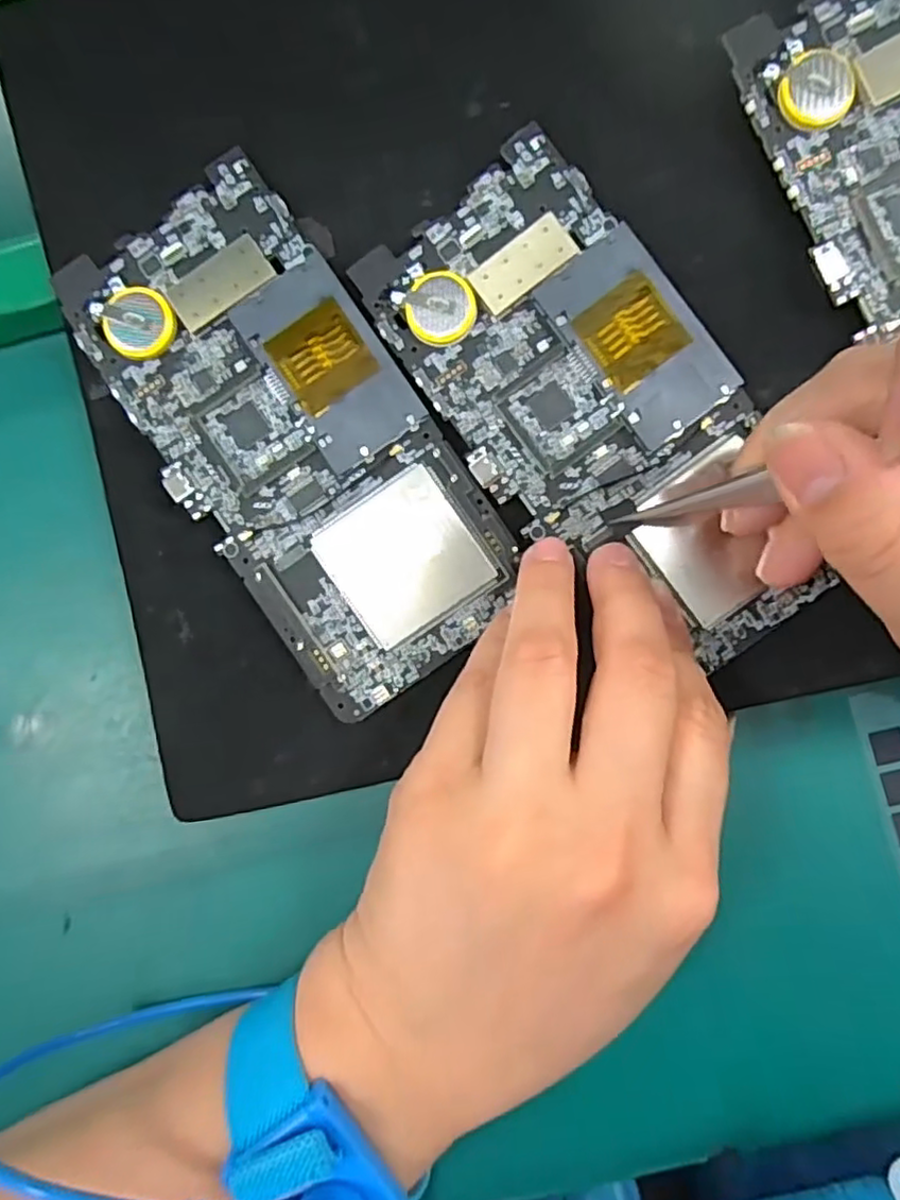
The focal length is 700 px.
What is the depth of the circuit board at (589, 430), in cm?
20.1
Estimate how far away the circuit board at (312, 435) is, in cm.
20.4
